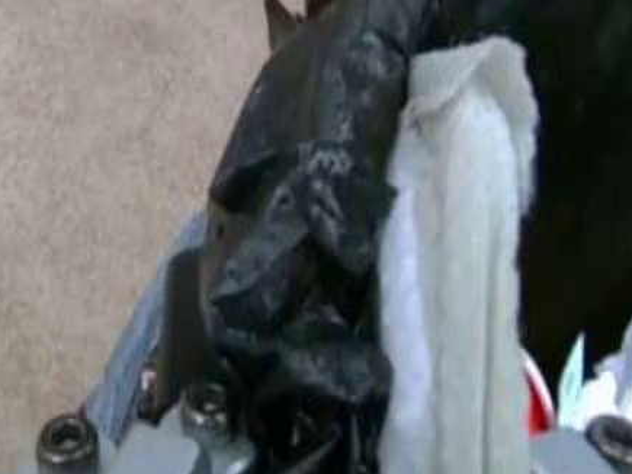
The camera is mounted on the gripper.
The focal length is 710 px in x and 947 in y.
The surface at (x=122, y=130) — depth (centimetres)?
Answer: 65.9 centimetres or so.
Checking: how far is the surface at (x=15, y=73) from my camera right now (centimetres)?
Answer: Roughly 61.5 centimetres.
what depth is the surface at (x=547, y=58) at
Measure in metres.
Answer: The camera is 0.191 metres from the surface at (x=547, y=58).
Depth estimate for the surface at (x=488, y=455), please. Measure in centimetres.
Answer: Its depth is about 9.3 centimetres.
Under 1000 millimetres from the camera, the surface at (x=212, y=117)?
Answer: Yes.
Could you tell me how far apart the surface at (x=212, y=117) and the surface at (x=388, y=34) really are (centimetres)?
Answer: Around 64.3 centimetres, point to point.
